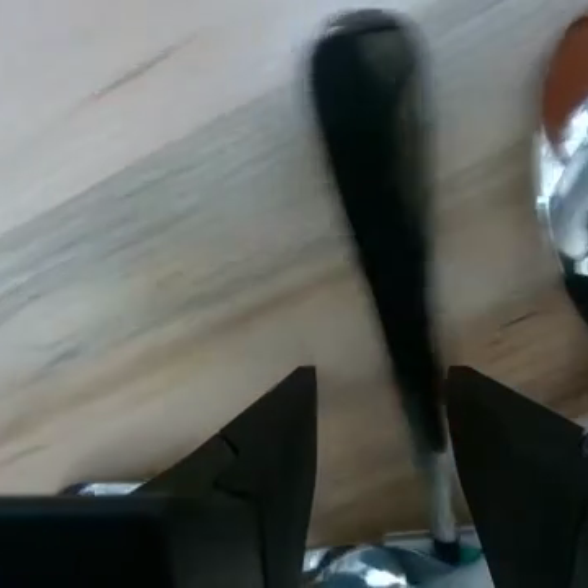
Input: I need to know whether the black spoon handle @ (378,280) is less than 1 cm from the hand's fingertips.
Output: No.
